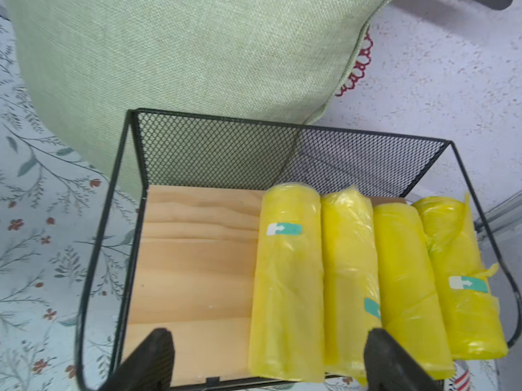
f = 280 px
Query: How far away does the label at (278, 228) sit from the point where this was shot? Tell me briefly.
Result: Estimated at 22.6 cm.
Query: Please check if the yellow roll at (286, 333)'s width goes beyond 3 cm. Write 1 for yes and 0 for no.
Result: 1
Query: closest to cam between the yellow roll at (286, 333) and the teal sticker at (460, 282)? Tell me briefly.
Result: the yellow roll
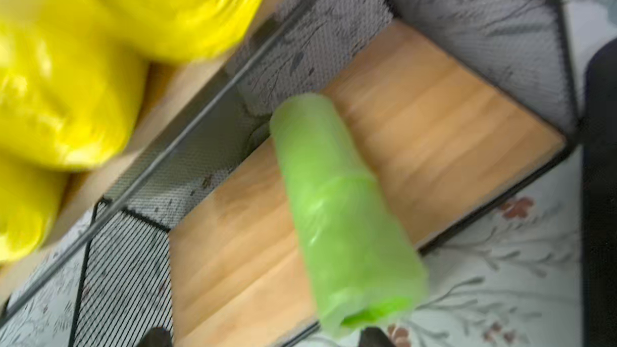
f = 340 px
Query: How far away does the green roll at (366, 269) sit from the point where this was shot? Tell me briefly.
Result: Estimated at 15.3 cm.
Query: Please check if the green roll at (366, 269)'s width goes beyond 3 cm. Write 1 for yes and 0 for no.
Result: 1
